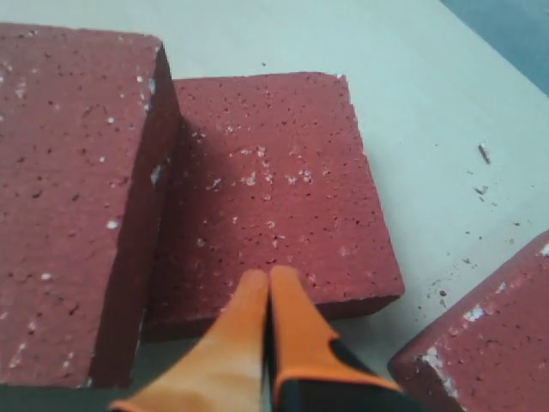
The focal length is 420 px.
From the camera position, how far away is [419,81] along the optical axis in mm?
287

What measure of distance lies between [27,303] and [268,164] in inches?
4.37

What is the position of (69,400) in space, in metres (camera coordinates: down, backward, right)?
(0.091, -0.183, -0.088)

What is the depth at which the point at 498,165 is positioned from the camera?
0.853 feet

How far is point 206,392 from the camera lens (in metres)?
0.06

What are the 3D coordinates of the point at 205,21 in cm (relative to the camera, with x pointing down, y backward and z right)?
(-11.5, -29.5, -4.8)

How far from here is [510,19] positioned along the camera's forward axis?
311 millimetres

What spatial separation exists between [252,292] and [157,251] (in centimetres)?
8.1

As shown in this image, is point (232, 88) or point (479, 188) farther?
point (479, 188)

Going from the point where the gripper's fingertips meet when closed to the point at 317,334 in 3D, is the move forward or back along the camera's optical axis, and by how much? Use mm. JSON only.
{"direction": "back", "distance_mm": 38}

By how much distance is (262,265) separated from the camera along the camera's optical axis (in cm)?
17.0

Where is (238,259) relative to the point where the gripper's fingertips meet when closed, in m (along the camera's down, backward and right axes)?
(-0.003, -0.050, -0.014)

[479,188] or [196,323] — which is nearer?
[196,323]

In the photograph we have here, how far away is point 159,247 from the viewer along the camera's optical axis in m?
0.17

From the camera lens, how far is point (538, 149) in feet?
0.88

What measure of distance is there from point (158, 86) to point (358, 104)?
6.07 inches

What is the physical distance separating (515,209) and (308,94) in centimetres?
13.9

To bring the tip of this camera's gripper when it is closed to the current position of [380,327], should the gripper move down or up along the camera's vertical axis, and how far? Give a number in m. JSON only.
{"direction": "down", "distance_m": 0.037}

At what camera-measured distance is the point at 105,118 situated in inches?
5.51

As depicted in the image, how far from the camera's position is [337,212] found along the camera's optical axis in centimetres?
18.4

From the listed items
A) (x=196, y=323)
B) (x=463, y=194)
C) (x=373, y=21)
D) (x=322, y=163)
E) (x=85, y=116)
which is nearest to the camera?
(x=85, y=116)

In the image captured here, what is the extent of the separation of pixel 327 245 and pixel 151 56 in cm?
10.0

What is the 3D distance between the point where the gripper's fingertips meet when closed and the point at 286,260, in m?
0.05

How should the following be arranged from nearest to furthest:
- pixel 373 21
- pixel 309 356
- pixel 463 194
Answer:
pixel 309 356 → pixel 463 194 → pixel 373 21

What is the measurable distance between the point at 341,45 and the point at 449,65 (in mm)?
76

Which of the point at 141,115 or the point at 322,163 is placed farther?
the point at 322,163

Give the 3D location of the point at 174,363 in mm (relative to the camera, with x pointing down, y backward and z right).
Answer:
(80, -193, -45)
